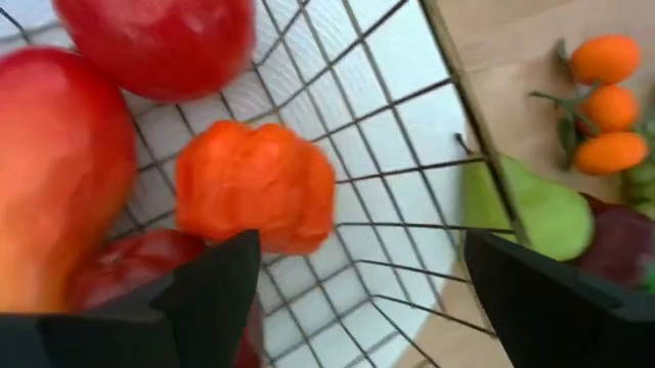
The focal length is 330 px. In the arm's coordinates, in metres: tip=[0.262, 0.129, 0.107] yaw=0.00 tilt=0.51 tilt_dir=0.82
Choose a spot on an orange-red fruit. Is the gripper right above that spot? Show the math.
Orange-red fruit: pixel (606, 59)
Going straight down, the gripper lands at: (326, 233)
Gap right in the picture ≈ 0.242 m
Gap up in the picture ≈ 0.119 m
Picture right, in the arm's axes = (cos(yaw), sin(yaw)) = (cos(0.00), sin(0.00)) = (1.000, 0.000)
Picture up, in the arm's axes = (-sin(yaw), cos(yaw)) = (0.000, 1.000)
Move = gap right * picture right + gap up * picture up = 0.242 * (1.000, 0.000) + 0.119 * (0.000, 1.000) = (0.242, 0.119) m
New position = tip + move = (0.262, 0.129) + (0.242, 0.119) = (0.504, 0.248) m
Distance to move = sqrt(0.242^2 + 0.119^2) = 0.270 m
Lined up (within 0.02 m)? 0.270 >= 0.02, so no
